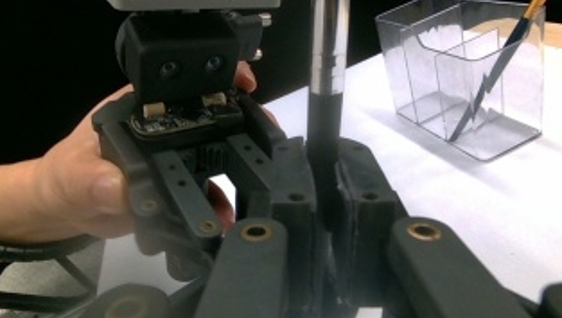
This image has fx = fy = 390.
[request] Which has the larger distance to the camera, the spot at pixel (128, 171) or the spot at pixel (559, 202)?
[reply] Between the spot at pixel (128, 171) and the spot at pixel (559, 202), the object deeper in the scene is the spot at pixel (559, 202).
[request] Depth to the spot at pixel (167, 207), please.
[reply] The depth at the spot at pixel (167, 207) is 5.3 inches.
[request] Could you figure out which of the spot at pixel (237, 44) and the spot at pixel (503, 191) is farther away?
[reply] In this photo, of the spot at pixel (237, 44) and the spot at pixel (503, 191), the more distant one is the spot at pixel (503, 191).
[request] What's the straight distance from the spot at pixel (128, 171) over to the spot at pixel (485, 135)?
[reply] The actual distance between the spot at pixel (128, 171) and the spot at pixel (485, 135) is close to 10.0 inches.
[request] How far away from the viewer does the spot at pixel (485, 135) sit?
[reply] Relative to the camera, the spot at pixel (485, 135) sits at a depth of 11.3 inches.
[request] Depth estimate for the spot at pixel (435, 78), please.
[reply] The camera is separated from the spot at pixel (435, 78) by 11.8 inches.
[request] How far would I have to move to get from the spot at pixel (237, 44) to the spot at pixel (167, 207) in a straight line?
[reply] distance from the spot at pixel (237, 44) to the spot at pixel (167, 207) is roughly 2.6 inches
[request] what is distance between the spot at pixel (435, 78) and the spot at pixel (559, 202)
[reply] The spot at pixel (435, 78) and the spot at pixel (559, 202) sit about 4.7 inches from each other.
